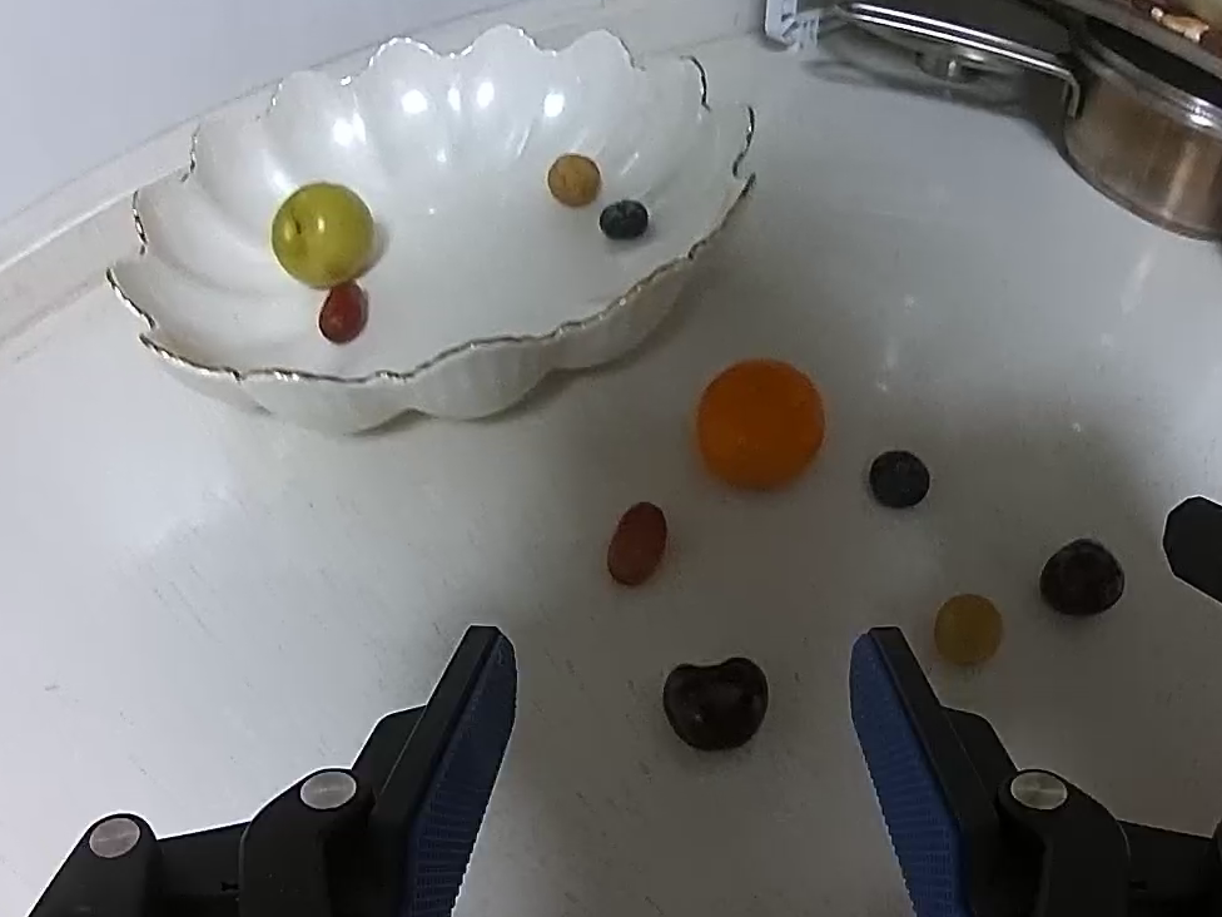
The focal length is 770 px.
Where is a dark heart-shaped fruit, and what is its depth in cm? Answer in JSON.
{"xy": [714, 702], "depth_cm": 20.3}
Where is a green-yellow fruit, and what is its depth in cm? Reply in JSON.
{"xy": [323, 232], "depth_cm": 30.3}
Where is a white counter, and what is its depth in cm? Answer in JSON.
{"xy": [66, 599], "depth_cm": 23.0}
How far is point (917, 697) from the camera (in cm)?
9.3
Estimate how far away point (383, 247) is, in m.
0.35
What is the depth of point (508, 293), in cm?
33.0
